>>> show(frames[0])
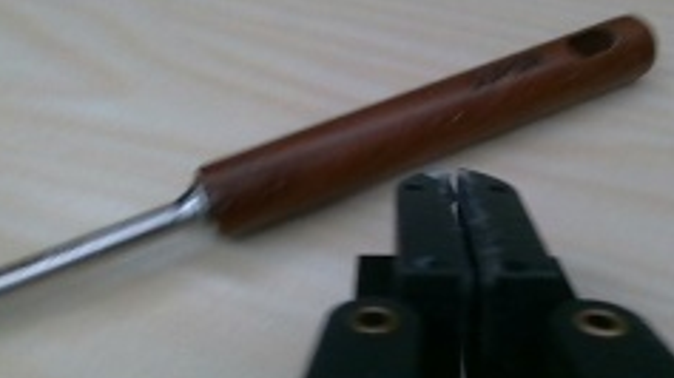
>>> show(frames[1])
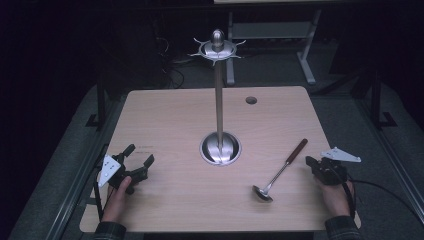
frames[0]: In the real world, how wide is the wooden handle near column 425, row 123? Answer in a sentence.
The width of the wooden handle near column 425, row 123 is 1.7 cm.
